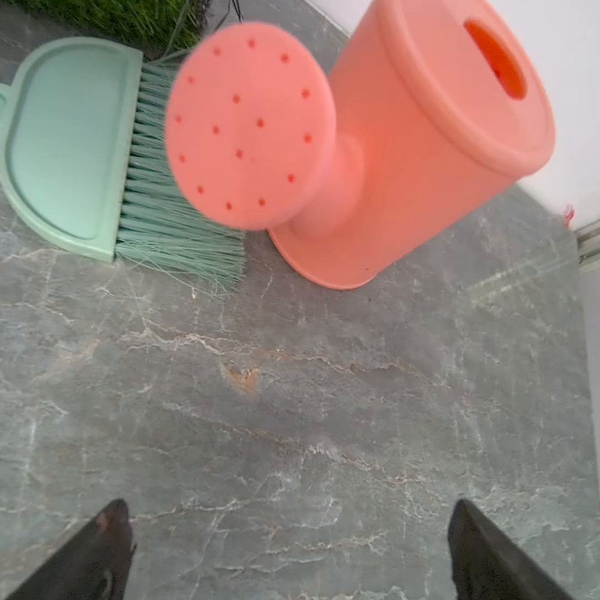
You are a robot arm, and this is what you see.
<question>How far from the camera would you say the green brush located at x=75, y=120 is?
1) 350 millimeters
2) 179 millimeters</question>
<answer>2</answer>
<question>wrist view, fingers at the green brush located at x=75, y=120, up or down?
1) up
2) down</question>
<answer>1</answer>
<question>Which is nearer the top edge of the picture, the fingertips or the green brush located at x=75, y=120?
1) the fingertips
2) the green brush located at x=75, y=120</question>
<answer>2</answer>
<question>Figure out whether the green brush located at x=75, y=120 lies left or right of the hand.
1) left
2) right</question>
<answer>1</answer>
